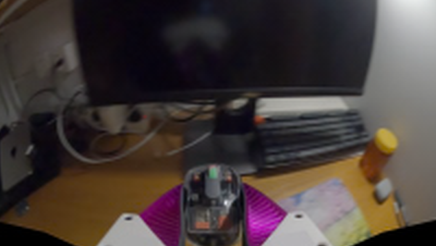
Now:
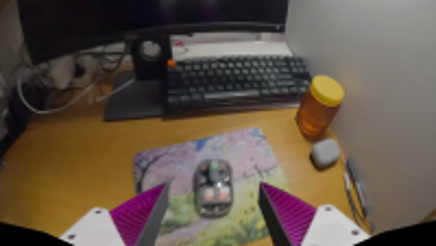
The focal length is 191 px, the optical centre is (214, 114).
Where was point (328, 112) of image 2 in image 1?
[384, 158]
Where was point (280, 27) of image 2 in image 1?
[359, 91]
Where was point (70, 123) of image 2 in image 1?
[135, 178]
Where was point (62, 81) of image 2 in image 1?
[115, 125]
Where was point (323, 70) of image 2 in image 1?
[377, 122]
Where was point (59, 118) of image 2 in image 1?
[115, 170]
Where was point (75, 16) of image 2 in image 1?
[180, 56]
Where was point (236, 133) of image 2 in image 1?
[322, 185]
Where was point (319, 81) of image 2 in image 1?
[381, 134]
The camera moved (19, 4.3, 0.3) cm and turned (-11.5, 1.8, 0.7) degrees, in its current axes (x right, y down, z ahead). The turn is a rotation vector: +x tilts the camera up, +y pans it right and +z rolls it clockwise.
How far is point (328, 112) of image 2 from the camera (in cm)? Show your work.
Match in image 1: (384, 158)
Lens distortion: too large to triangulate
Depth ≈ 32.8 cm
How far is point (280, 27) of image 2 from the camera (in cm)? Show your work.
Match in image 1: (359, 91)
Lens distortion: too large to triangulate
Depth ≈ 31.6 cm
